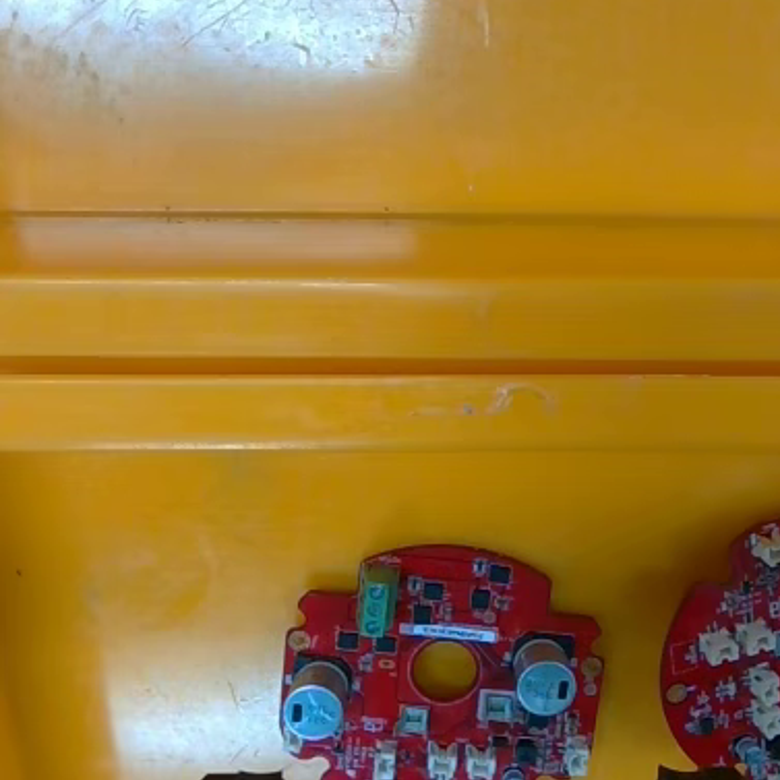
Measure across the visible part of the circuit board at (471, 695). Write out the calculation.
Real size ≈ 9.1 cm
Endpoints: (284, 674), (597, 709)
Size in pixels = √((597 − 284)² + (709 − 674)²) = 315 px
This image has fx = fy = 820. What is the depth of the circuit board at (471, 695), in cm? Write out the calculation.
Depth = focal length × real size ÷ size in pixels = 820 × 9.1 ÷ 315 = 23.7 cm
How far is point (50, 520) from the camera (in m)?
0.225
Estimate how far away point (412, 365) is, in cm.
14.9
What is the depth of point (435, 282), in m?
0.145
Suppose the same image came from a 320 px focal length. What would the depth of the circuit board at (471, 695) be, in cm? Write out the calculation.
Depth = focal length × real size ÷ size in pixels = 320 × 9.1 ÷ 315 = 9.2 cm
